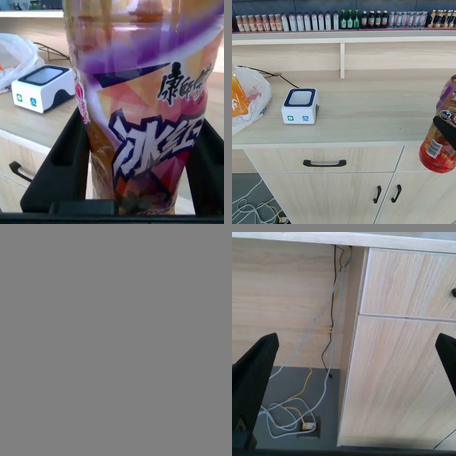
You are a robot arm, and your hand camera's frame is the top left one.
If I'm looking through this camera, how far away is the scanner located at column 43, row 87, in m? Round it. 0.41 m
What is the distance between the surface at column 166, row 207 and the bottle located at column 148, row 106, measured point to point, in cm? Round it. 6 cm
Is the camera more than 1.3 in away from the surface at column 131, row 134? yes
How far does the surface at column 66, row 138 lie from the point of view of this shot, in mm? 96 mm
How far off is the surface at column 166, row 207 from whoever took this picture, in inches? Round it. 4 in
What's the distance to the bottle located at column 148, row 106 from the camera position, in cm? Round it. 7 cm
